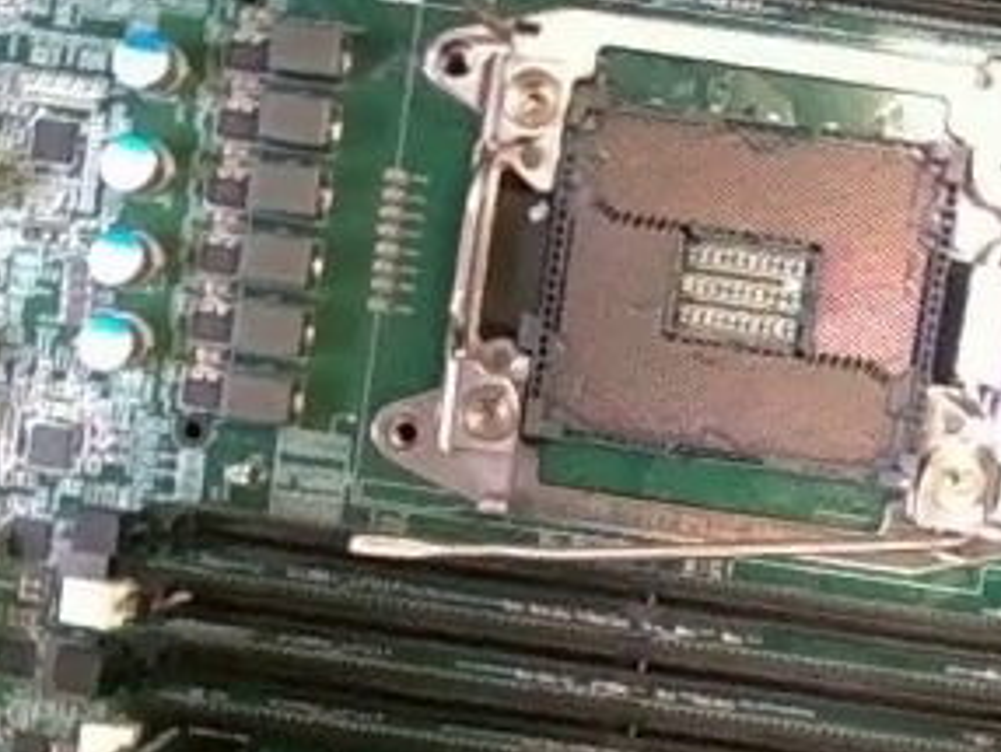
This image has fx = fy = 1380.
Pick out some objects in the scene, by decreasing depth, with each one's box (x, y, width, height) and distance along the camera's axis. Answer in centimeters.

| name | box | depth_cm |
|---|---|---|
| cylindrical capacitor | [74, 311, 80, 63] | 20.2 |
| cylindrical capacitor | [88, 227, 76, 63] | 20.1 |
| cylindrical capacitor | [98, 129, 74, 67] | 19.9 |
| cylindrical capacitor | [112, 24, 74, 67] | 19.9 |

